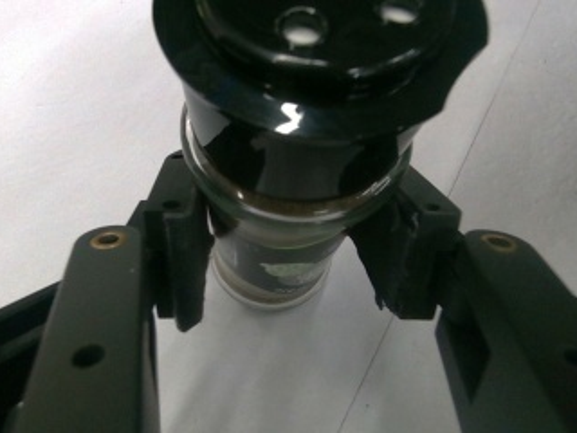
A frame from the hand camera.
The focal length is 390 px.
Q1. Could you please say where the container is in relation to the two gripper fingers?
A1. Between the two fingers

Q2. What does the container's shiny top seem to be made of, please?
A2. Glossy plastic

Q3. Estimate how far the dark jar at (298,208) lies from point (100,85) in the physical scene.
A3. 15.0 cm

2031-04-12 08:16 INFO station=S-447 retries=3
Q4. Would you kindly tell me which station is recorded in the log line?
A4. S-447

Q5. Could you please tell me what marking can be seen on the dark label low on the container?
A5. A pale greenish patch

